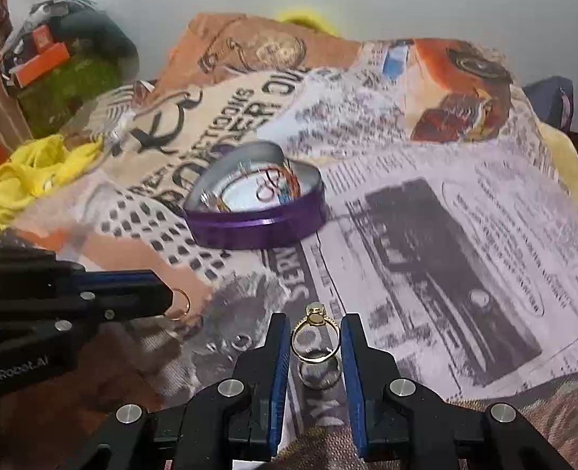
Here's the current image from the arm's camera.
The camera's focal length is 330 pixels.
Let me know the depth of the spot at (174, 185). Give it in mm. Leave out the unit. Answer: 290
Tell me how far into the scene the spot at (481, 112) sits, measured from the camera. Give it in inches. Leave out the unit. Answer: 14.4
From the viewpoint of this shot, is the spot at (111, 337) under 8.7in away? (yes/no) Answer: Yes
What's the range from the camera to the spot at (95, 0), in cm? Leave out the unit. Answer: 120.2
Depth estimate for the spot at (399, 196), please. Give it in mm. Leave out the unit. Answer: 246
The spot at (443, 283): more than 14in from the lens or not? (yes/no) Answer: No
